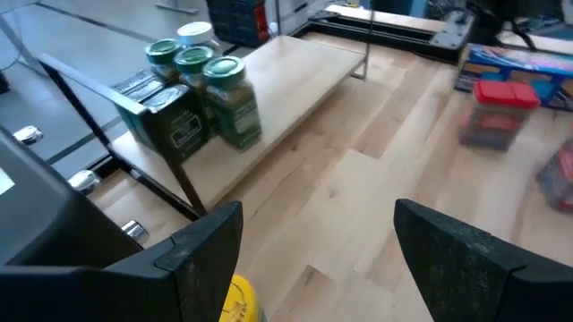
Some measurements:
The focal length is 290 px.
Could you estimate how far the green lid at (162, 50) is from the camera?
34.9 centimeters
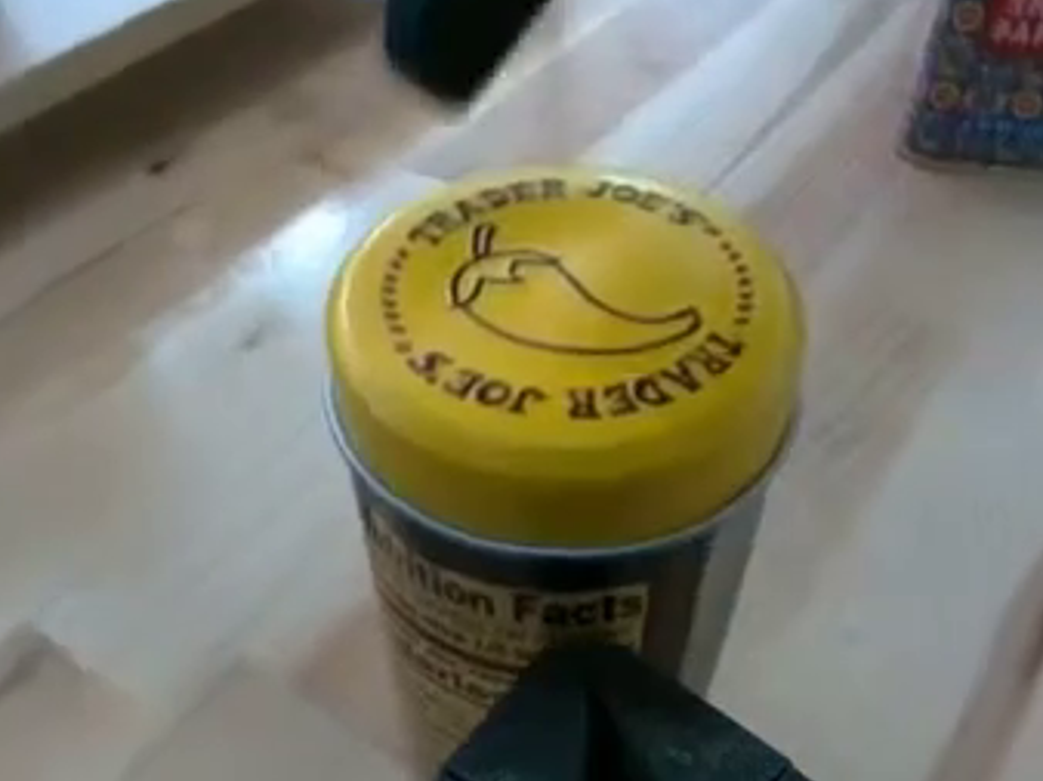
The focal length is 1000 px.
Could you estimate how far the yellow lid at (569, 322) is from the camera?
9.7 centimeters
